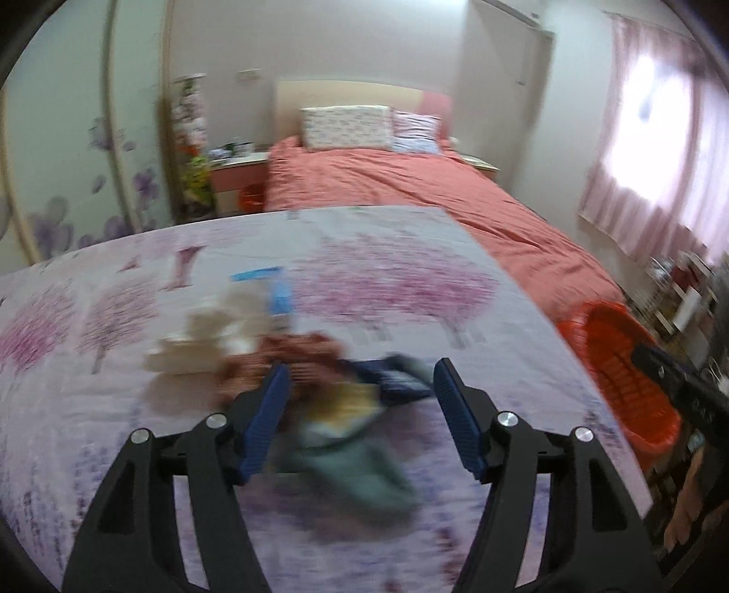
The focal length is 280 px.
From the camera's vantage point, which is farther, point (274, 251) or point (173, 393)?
point (274, 251)

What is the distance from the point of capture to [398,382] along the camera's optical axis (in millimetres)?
177

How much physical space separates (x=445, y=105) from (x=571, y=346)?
96.05 inches

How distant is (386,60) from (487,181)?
127.7 centimetres

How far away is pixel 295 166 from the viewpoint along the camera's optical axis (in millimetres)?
1393

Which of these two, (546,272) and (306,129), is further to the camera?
(306,129)

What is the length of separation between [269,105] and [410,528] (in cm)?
232.8

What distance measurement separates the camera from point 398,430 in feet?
0.625

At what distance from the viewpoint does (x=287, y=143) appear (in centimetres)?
165.2

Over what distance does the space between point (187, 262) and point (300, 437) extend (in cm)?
28.8

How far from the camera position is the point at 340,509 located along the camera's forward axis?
5.61 inches

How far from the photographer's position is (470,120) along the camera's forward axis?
7.047ft

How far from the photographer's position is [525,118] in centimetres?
221.4

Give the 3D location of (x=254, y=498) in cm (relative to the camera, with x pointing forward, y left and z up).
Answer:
(13.9, 7.2, -12.9)

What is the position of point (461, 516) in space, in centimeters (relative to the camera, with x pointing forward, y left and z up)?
(14.0, -6.5, -14.7)

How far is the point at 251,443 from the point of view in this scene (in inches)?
2.73

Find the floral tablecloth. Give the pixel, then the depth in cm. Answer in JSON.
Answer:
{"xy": [387, 283], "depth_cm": 31.8}

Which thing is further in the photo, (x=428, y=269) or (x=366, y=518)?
(x=428, y=269)
